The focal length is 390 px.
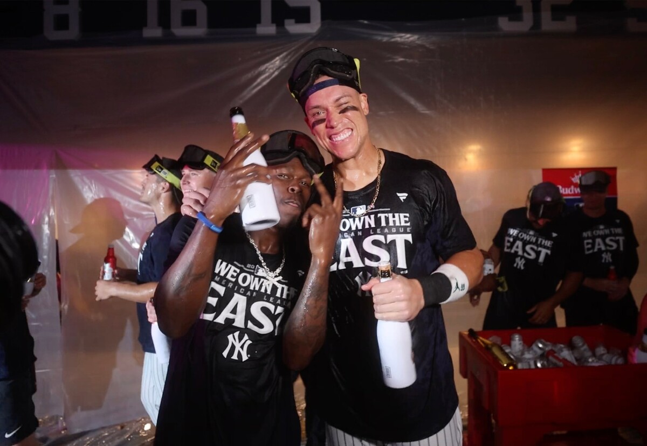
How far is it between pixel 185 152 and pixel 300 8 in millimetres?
1705

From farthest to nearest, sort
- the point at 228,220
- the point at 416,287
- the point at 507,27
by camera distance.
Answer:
the point at 507,27
the point at 228,220
the point at 416,287

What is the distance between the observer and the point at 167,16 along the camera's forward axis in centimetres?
344

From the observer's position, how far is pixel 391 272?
140 centimetres

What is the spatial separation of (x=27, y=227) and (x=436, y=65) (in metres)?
2.93

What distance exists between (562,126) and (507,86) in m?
0.55

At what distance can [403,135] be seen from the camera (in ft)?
10.2

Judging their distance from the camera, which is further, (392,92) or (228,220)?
(392,92)

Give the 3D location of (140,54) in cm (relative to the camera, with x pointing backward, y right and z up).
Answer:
(-307, -145, 134)

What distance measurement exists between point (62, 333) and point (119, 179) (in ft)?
4.54

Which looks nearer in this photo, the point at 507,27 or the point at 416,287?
the point at 416,287

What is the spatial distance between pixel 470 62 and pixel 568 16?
85 cm

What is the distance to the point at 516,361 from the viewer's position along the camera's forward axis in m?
2.31

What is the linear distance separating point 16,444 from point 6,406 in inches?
11.4

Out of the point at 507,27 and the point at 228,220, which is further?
the point at 507,27

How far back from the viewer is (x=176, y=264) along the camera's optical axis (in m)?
1.36

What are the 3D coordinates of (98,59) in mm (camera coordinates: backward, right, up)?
(-3068, -1778, 1296)

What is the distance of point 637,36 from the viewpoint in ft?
10.1

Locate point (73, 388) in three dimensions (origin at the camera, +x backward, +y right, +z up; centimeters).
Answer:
(-327, -211, -139)

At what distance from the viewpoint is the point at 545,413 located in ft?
6.55

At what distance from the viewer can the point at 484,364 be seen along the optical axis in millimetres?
2211

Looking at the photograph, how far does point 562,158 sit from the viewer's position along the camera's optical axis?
317 cm

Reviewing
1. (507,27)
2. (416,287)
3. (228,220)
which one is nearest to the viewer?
(416,287)
